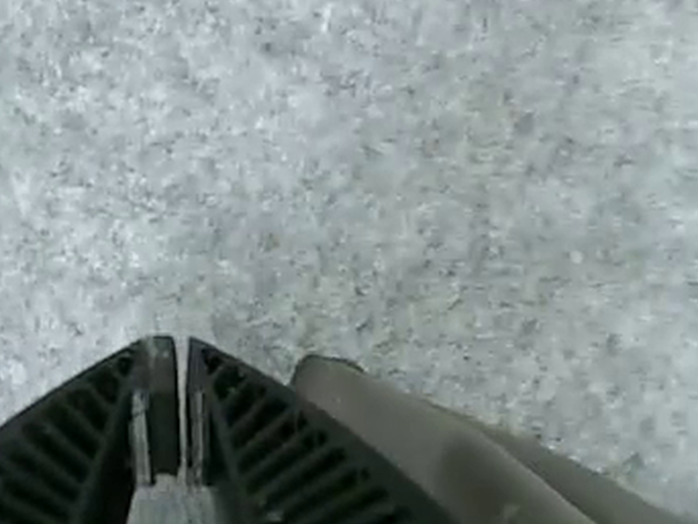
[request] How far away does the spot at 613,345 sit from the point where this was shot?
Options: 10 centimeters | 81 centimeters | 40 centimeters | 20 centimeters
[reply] 20 centimeters
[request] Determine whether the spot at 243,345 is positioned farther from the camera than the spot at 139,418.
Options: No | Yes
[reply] Yes
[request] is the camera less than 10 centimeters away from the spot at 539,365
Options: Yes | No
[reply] No
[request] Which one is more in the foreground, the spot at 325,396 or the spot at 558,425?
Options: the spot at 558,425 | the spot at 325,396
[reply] the spot at 325,396
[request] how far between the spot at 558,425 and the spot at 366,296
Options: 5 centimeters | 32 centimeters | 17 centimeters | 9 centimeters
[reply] 5 centimeters
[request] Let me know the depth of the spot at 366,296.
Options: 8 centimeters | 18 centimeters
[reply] 18 centimeters
